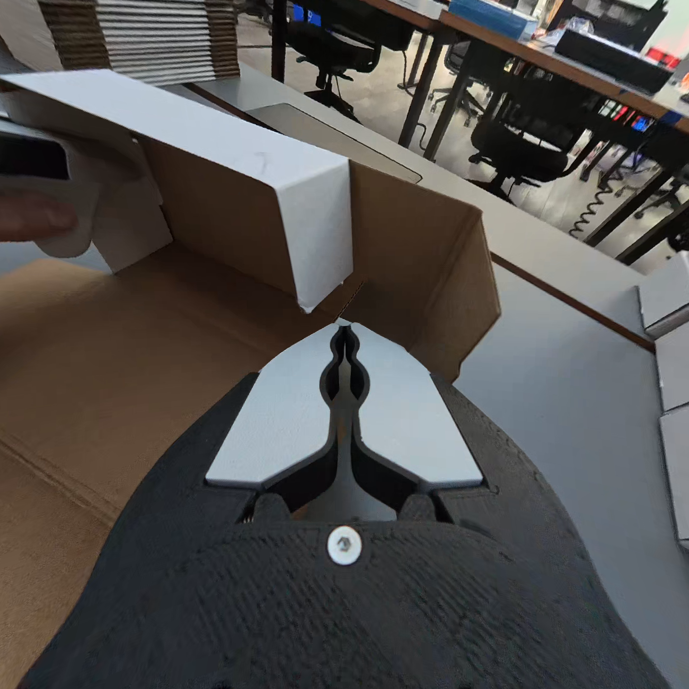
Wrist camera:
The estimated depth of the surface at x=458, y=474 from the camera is 0.065 m.
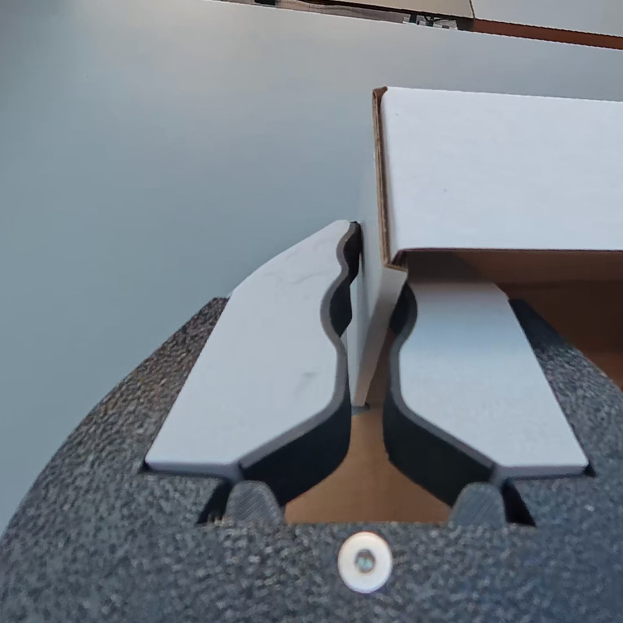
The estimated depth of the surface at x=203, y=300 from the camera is 0.193 m.
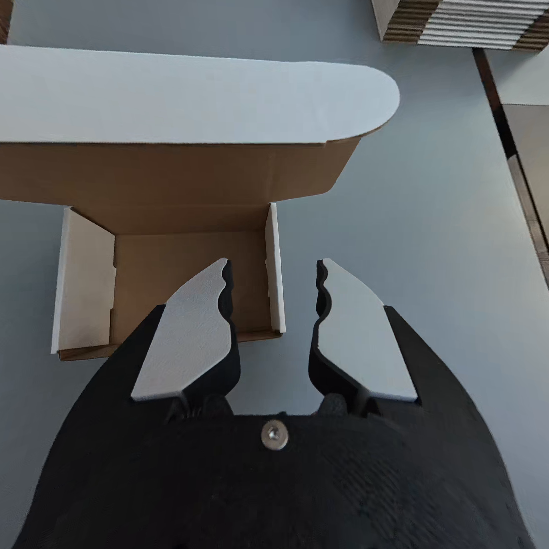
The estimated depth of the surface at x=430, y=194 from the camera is 0.271 m.
